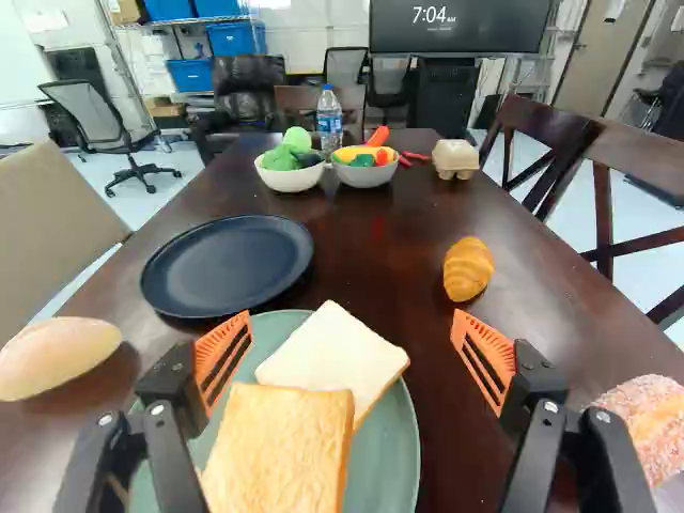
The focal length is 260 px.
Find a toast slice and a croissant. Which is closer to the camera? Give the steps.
Toast slice: at (278, 445), depth ≈ 19.2 cm
Croissant: at (468, 270), depth ≈ 34.1 cm
Comparison: 19.2 < 34.1
Closer to the camera: toast slice
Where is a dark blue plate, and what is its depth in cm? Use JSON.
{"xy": [228, 264], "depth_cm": 40.7}
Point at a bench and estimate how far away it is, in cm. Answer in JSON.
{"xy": [395, 230], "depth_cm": 48.3}
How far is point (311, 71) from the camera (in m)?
3.131
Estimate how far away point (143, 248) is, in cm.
44.5
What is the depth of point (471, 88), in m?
2.696
